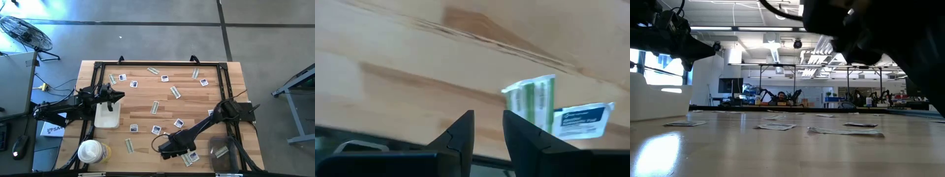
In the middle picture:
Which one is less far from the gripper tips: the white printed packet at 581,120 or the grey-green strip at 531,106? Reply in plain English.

It would be the grey-green strip.

